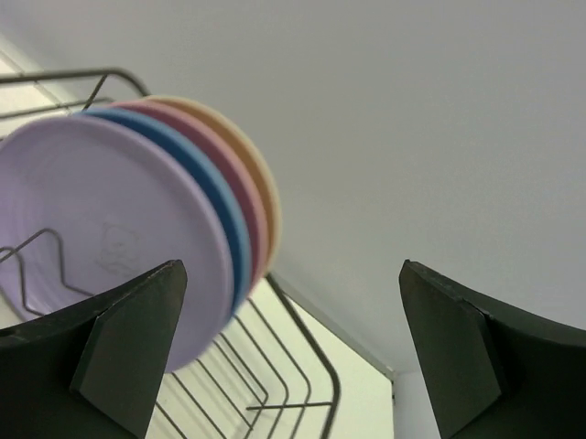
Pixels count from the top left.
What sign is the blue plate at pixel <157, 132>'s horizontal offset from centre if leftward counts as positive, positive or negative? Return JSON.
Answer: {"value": "positive"}
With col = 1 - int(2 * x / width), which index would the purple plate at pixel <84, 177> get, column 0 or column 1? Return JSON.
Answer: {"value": "column 1"}
